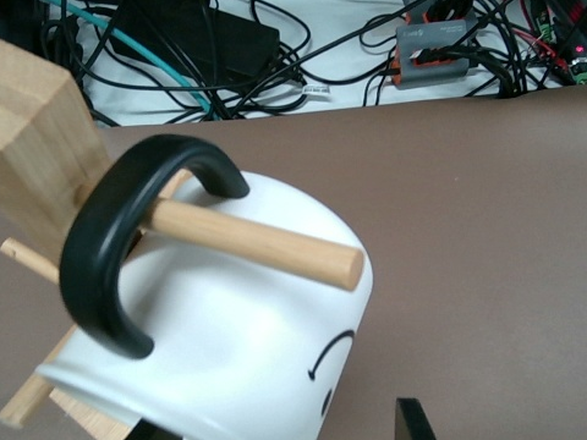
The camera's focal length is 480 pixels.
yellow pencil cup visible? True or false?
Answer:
false
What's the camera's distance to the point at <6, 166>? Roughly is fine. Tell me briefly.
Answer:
Somewhere near 107 mm.
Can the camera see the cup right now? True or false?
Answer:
true
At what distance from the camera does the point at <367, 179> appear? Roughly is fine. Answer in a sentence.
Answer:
It's about 515 mm away.
